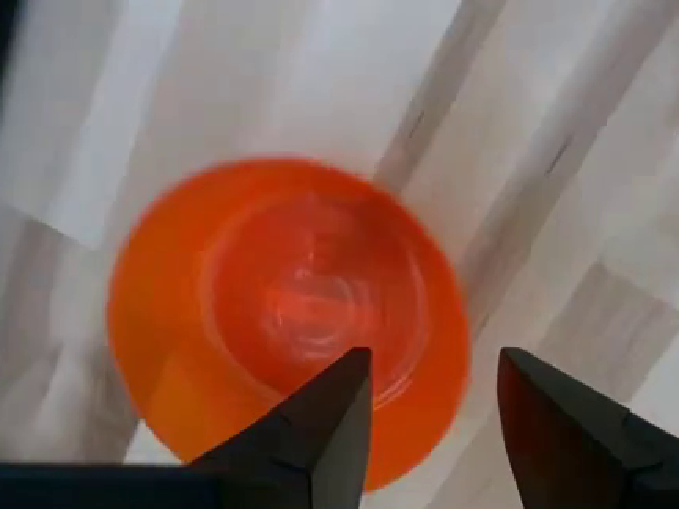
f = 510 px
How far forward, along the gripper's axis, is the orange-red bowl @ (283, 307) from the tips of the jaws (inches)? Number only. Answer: 3.7
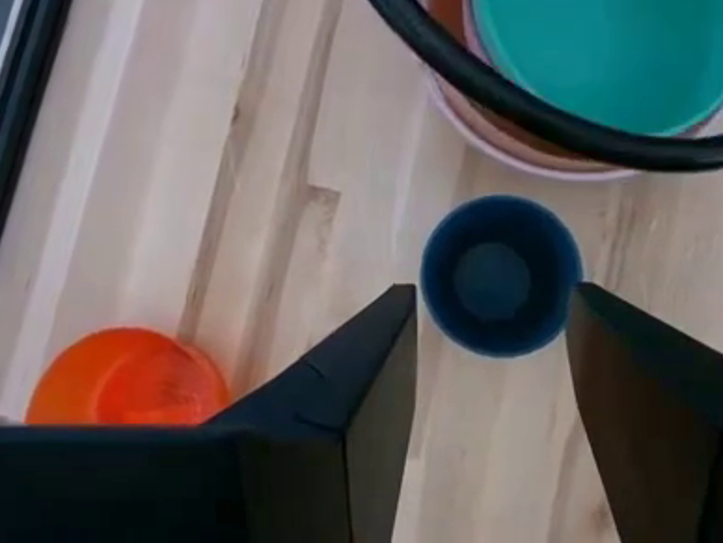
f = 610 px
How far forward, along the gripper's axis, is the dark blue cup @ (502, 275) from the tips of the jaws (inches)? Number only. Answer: 9.7
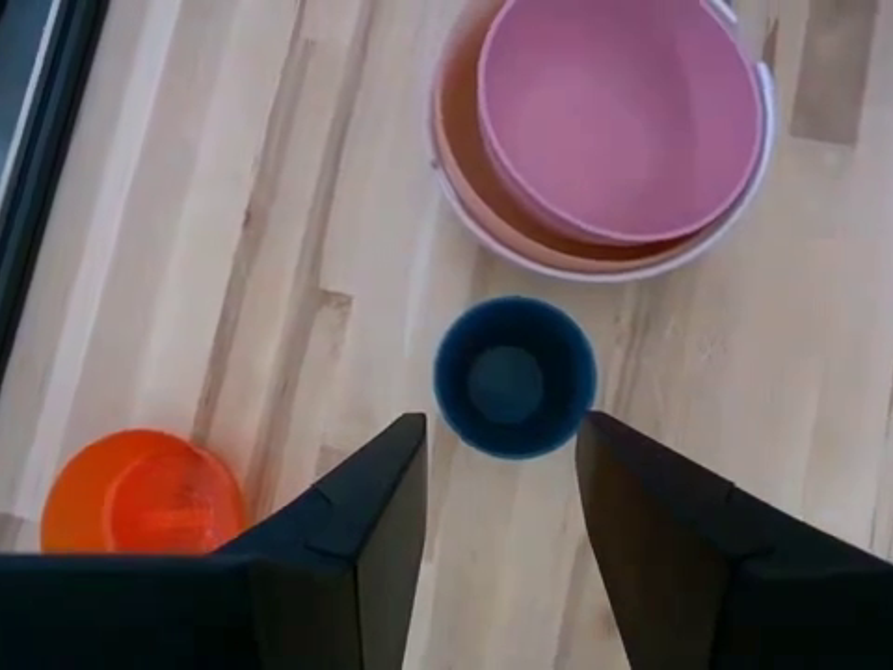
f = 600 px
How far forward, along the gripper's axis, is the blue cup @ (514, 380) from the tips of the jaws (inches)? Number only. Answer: 10.0
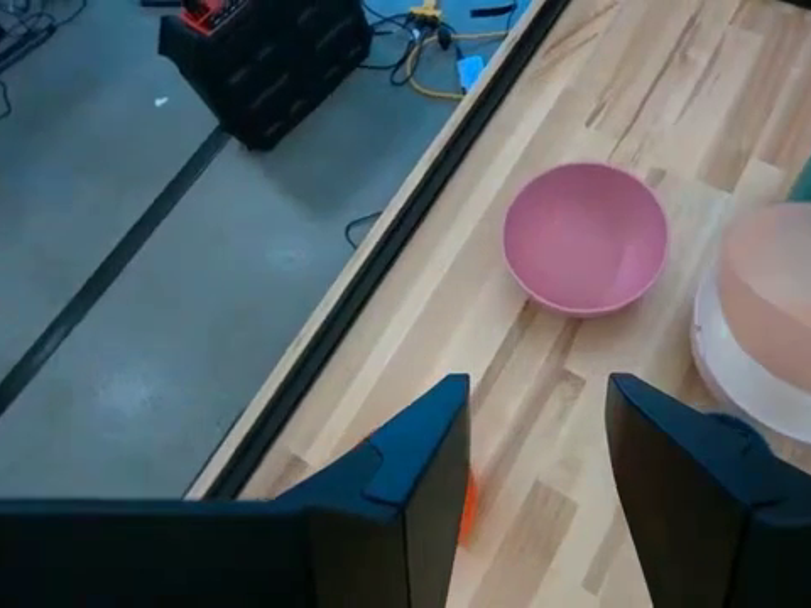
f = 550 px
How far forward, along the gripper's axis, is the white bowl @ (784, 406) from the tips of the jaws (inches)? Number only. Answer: 10.2
